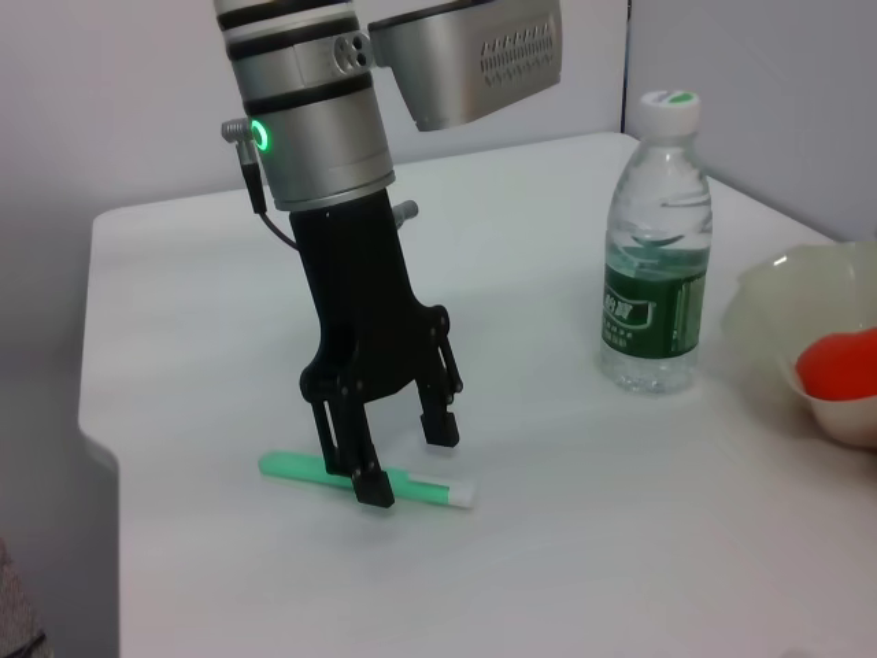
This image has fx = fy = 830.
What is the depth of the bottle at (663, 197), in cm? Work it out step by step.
Physical span ≈ 17.8 cm
Opposite edges: (643, 391), (674, 92)
Span in pixels = √((674 - 643)² + (391 - 92)²) = 301 px
Depth = focal length · physical span / span in pixels = 830 · 17.8 / 301 = 49.1 cm
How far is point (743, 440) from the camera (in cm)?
47.4
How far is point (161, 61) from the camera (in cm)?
80.0
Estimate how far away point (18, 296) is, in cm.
85.5
